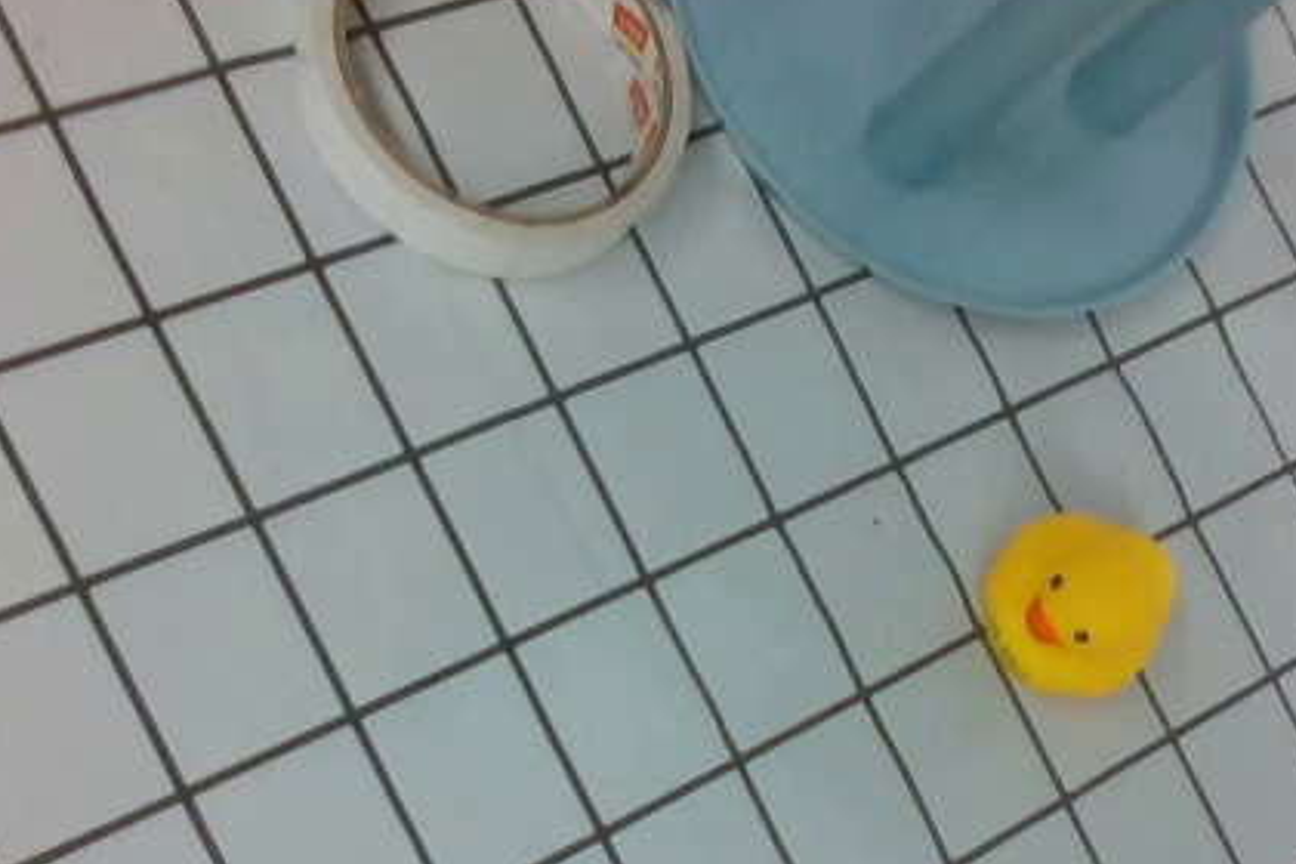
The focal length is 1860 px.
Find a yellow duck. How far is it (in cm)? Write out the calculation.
Position in the image: (1084, 587)
Edge pixels: (987, 577), (1160, 634)
Apparent size = √((1160 - 987)² + (634 - 577)²) = 182 px
True size ≈ 4.4 cm
Depth = focal length × true size / apparent size = 1860 × 4.4 / 182 = 45.0 cm
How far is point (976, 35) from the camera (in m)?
0.461
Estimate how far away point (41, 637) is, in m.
0.382
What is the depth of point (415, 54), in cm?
44.5
